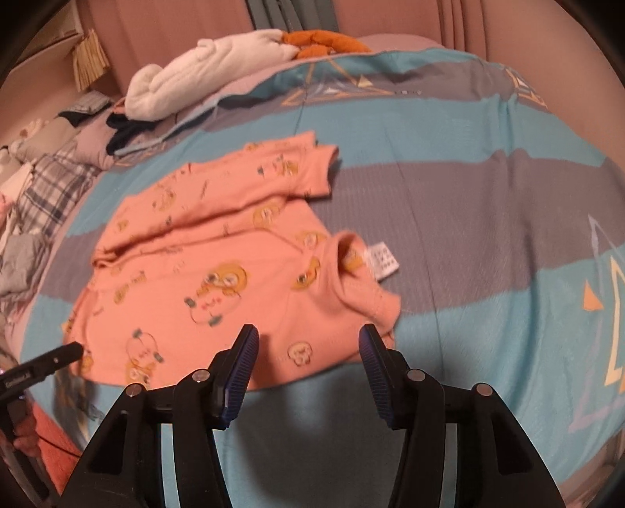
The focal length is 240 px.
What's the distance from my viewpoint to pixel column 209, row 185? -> 0.258 m.
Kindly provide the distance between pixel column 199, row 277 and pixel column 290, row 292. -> 0.085 m.
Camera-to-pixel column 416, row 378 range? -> 0.072 m.
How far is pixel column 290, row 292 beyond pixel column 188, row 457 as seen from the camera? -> 0.116 m.
